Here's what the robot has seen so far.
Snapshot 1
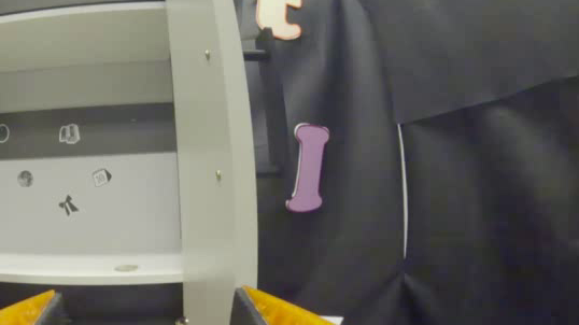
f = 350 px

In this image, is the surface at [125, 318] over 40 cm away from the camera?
yes
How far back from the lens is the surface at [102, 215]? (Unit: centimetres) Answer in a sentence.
I'd estimate 66.5 cm.
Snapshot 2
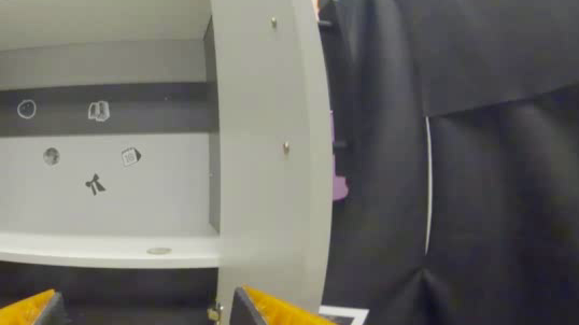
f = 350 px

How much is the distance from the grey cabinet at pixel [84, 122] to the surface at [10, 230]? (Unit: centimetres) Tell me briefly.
approx 31.3 cm
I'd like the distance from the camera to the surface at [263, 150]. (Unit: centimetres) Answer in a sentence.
It's 28.1 cm away.
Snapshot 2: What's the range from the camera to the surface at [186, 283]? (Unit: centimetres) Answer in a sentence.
That's 74.0 cm.
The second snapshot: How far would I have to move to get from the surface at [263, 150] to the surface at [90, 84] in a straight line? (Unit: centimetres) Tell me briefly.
About 56.9 cm, straight-line.
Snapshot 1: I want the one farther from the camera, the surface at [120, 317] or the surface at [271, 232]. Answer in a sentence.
The surface at [271, 232] sits farther back.
